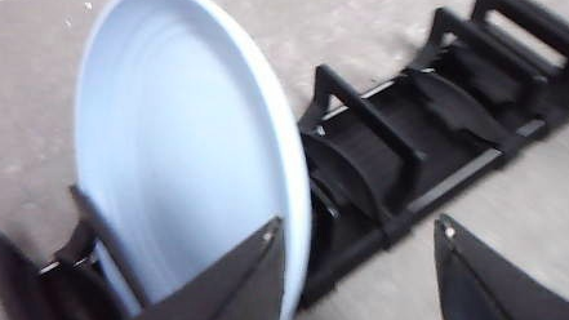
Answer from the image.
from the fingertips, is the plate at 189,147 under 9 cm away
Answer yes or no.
No.

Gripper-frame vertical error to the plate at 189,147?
Down: 5.8 cm.

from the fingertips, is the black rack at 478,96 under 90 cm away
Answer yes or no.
Yes.

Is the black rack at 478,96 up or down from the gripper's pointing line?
Down.

